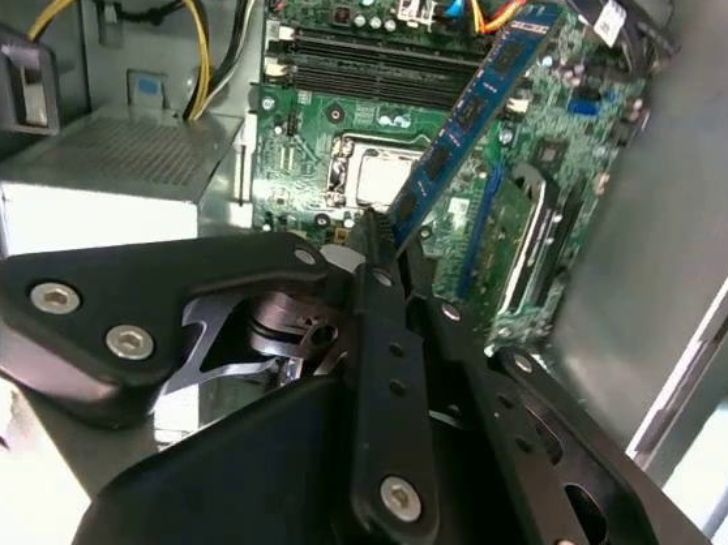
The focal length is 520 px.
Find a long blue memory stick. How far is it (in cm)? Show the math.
Pixel: (518, 43)
Opposite edges: (393, 230), (543, 4)
Span in the image = sqrt((543 - 393)^2 + (230 - 4)^2) = 271 px
Physical span: about 7.6 cm
Depth = focal length * physical span / span in the image = 520 * 7.6 / 271 = 14.6 cm
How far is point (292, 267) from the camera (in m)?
0.11
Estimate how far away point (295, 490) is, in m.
0.07
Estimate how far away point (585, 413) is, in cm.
11.3
